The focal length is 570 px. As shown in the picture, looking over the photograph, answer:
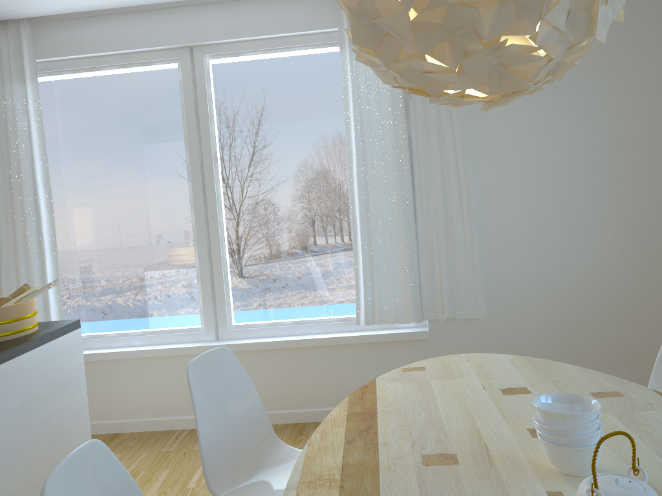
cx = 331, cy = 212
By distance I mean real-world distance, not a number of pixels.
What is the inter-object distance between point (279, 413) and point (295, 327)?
0.55m

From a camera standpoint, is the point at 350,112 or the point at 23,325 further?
the point at 350,112

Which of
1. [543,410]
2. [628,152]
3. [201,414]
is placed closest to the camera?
[543,410]

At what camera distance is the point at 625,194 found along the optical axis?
3477mm

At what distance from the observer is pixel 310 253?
12.2 ft

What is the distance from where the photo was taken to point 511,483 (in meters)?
1.32

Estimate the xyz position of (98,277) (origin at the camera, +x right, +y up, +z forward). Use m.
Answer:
(-1.55, -0.44, 3.81)

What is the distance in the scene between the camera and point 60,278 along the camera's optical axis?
3.83m

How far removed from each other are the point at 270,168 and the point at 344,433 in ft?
7.48

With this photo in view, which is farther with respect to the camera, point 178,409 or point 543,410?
point 178,409

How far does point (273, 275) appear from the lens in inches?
147

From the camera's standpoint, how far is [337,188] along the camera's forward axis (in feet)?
12.1

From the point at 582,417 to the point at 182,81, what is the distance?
314 cm

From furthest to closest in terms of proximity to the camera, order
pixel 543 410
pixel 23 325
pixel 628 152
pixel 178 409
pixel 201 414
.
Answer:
pixel 178 409 → pixel 628 152 → pixel 23 325 → pixel 201 414 → pixel 543 410

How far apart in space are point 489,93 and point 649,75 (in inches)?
110

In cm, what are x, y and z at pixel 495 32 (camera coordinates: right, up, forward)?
(30, 33, 104)

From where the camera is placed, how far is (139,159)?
3769mm

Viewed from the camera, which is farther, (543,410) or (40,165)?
(40,165)

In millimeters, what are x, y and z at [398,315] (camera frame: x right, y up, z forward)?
(409, -628, 3467)

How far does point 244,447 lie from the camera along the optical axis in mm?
2078

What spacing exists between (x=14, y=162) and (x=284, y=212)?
1.74m

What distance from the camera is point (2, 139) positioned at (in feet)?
12.0

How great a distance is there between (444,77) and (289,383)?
2.88m
